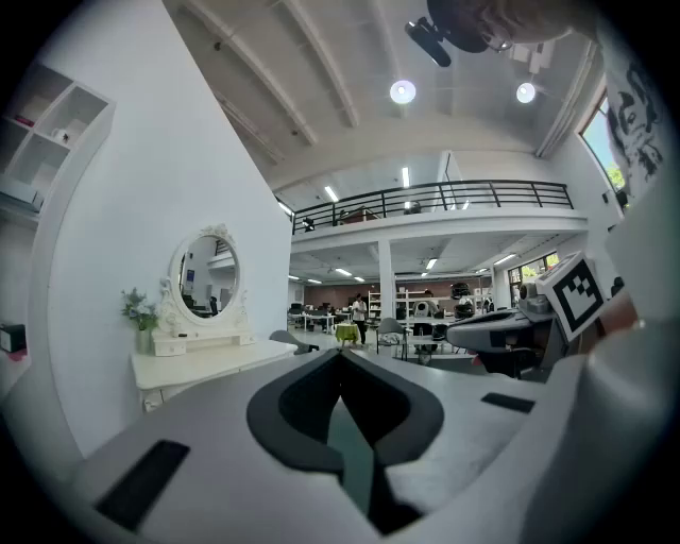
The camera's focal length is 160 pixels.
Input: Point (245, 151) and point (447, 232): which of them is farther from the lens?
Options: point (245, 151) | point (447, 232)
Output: point (447, 232)
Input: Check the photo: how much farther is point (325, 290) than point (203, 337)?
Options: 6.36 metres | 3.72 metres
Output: 6.36 metres
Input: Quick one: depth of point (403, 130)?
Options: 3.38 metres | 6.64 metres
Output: 3.38 metres
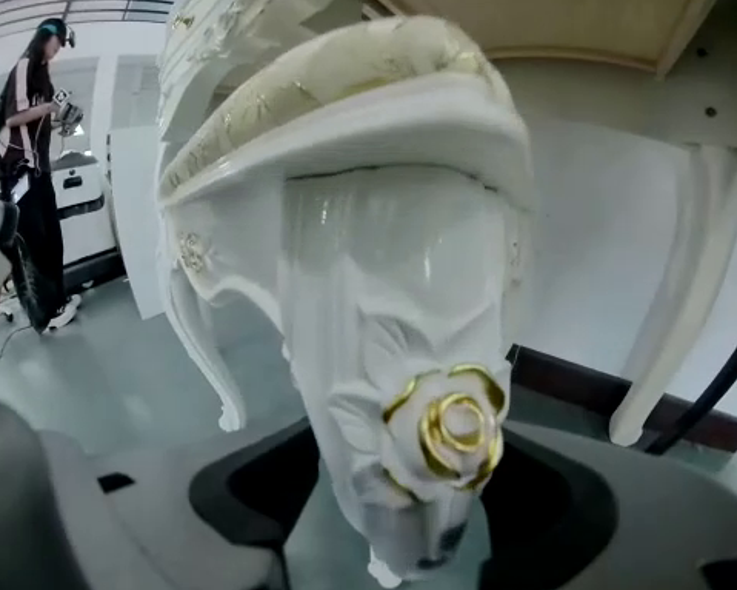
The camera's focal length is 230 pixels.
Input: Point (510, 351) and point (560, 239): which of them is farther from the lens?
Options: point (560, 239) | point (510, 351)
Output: point (510, 351)
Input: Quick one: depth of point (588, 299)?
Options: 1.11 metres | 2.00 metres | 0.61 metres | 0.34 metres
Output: 0.34 metres
